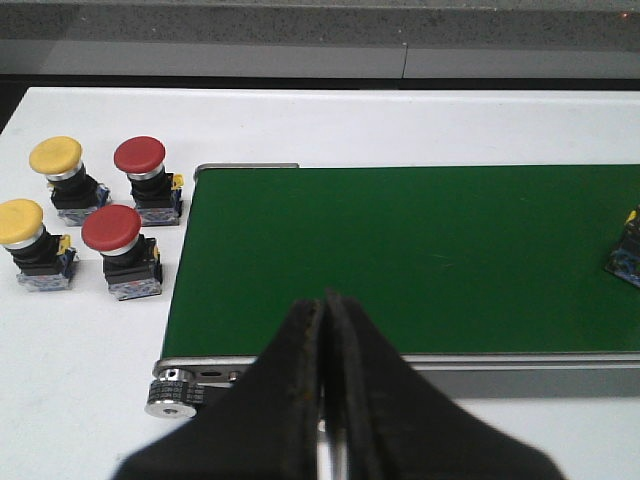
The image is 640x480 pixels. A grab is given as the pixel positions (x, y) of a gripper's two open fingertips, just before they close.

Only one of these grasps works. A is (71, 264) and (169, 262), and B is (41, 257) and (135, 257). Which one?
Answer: A

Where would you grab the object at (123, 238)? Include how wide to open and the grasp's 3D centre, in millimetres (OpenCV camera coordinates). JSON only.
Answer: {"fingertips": [[81, 271], [164, 231]], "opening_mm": 60, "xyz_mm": [-140, 23, 352]}

